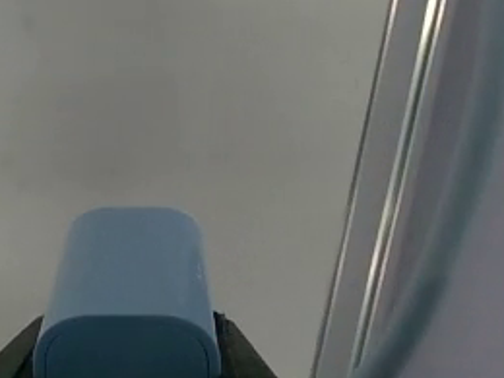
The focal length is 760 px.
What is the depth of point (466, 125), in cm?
35.4
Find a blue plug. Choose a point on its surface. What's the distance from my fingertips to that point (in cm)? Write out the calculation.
Where the fingertips would meet: pixel (133, 335), depth ~ 14.9 cm
Blue plug: pixel (126, 342), depth ~ 10.9 cm
Forward = object depth - fingertip depth = 10.9 - 14.9 = -4.0 cm
Right of the fingertips ~ 0.0 cm
Down from the fingertips ~ -0.4 cm
Straight-line distance = sqrt(forward**2 + right**2 + down**2) = sqrt((-4.0)**2 + 0.0**2 + (-0.4)**2) = 4.0 cm
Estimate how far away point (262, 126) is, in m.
0.27
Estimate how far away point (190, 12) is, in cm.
24.1
